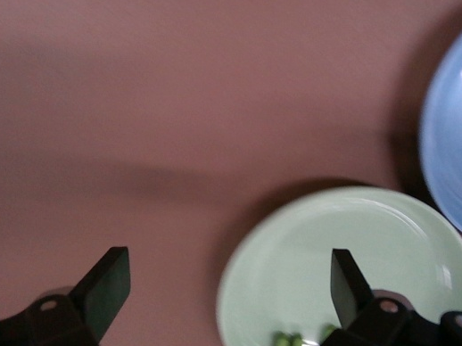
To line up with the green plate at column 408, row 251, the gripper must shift right.
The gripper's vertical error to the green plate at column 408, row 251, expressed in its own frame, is 40mm down.
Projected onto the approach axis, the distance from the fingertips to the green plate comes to 110mm.
